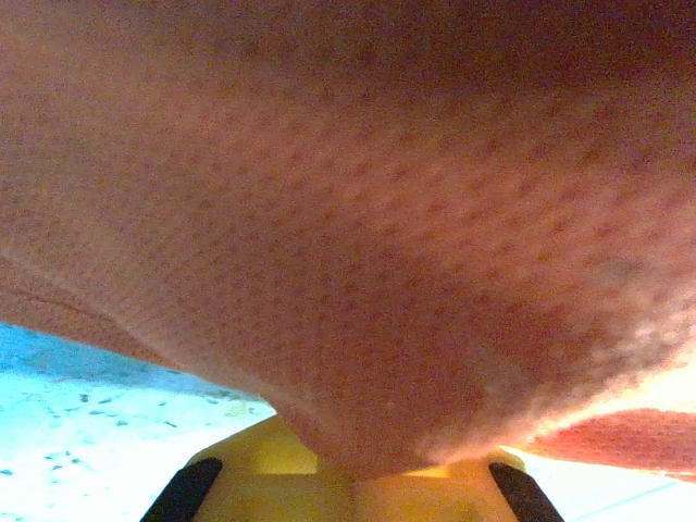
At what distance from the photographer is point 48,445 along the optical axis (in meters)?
0.083

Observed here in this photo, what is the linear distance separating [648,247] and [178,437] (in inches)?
3.57

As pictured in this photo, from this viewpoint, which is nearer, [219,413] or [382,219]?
[382,219]

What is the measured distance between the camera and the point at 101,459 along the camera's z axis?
89 mm

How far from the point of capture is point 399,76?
42 mm

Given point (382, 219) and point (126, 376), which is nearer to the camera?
point (382, 219)

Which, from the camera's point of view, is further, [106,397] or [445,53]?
[106,397]

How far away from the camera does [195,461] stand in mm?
63

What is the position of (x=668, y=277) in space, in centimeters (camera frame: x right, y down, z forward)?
(3.2, 0.2, 4.1)

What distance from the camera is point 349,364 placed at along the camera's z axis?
0.053 metres

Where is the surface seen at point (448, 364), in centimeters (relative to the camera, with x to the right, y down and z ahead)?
(1.2, 1.2, 5.1)

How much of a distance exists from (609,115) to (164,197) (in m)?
0.048

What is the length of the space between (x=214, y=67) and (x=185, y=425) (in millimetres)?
73

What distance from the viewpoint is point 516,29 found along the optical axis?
0.127 ft

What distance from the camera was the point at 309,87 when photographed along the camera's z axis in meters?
0.044

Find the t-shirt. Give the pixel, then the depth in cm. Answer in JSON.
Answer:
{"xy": [348, 218], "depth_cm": 4.7}

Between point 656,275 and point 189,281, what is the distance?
0.052m

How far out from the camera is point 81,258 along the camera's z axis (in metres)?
0.059
